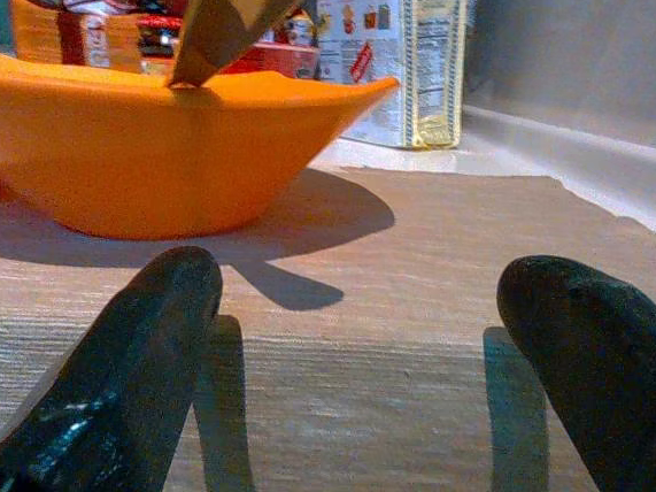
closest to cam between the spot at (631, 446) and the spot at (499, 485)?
spot at (631, 446)
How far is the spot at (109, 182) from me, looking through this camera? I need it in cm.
13.9
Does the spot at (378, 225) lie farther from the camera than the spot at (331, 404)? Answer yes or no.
Yes
